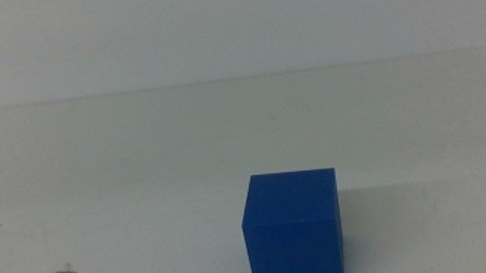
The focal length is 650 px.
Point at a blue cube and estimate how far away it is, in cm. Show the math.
Pixel: (292, 234)
Edges: (244, 237), (341, 229)
Apparent size = √((341 − 244)² + (237 − 229)²) = 97 px
Physical size ≈ 5.0 cm
Depth = focal length × physical size / apparent size = 650 × 5.0 / 97 = 33.5 cm
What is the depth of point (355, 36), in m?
0.63
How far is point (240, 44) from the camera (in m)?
0.64
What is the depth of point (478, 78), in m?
0.57
